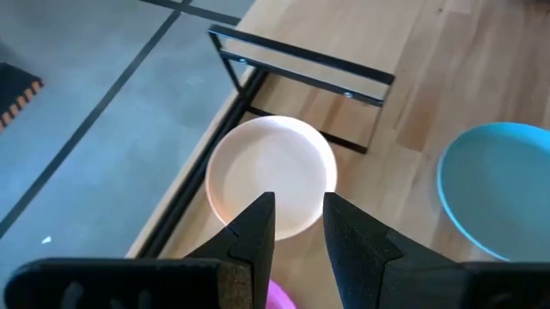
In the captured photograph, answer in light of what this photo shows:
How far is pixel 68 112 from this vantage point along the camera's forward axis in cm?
174.1

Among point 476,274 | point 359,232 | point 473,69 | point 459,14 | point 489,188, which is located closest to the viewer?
point 476,274

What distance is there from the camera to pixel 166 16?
1996mm

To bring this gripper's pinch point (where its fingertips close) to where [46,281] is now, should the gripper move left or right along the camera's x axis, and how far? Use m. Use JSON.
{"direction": "left", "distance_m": 0.039}

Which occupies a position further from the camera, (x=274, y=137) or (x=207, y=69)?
(x=207, y=69)

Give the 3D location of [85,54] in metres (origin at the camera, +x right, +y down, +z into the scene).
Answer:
(-1.357, -0.728, 1.951)

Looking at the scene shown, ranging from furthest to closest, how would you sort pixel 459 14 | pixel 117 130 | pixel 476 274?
pixel 117 130
pixel 459 14
pixel 476 274

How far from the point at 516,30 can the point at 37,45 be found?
279.9 cm

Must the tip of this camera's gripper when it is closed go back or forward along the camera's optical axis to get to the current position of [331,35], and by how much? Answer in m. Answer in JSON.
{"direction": "forward", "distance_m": 0.208}

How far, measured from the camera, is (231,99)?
1.557 ft

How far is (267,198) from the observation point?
0.321 ft

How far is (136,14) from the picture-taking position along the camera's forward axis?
2061 mm

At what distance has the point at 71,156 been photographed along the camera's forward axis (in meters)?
1.593

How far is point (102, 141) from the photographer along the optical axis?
160.6 centimetres

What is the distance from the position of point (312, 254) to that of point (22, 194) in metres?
1.877

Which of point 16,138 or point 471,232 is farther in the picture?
point 16,138

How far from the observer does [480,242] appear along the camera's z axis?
32.5 cm

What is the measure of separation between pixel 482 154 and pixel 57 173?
1.930 m

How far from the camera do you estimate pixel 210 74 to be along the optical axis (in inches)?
66.81

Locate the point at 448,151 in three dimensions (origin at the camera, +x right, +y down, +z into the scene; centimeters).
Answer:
(23.2, -0.7, 37.3)

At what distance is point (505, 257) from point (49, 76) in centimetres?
252.8

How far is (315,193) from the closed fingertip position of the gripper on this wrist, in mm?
289

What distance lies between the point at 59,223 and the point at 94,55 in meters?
1.191

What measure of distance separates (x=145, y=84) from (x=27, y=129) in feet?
2.629

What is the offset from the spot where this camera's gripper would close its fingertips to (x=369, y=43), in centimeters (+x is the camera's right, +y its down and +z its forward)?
(9.1, -14.4, 19.5)

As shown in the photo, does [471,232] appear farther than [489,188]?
No

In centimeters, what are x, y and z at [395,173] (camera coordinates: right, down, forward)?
(16.7, 2.4, 39.1)
